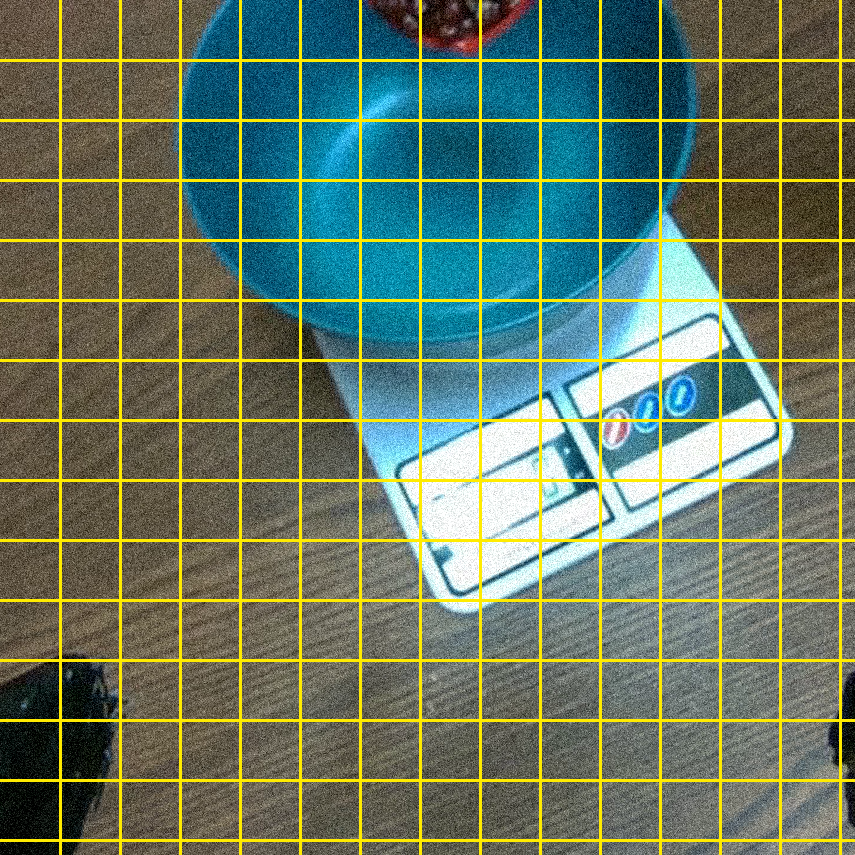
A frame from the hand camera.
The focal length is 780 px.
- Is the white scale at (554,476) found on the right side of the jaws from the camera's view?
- Yep.
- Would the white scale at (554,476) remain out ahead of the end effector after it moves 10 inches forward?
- Nope.
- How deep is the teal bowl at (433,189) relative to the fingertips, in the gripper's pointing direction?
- Around 9.7 inches forward.
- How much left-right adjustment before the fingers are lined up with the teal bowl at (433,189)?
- Approximately 0.8 inches left.
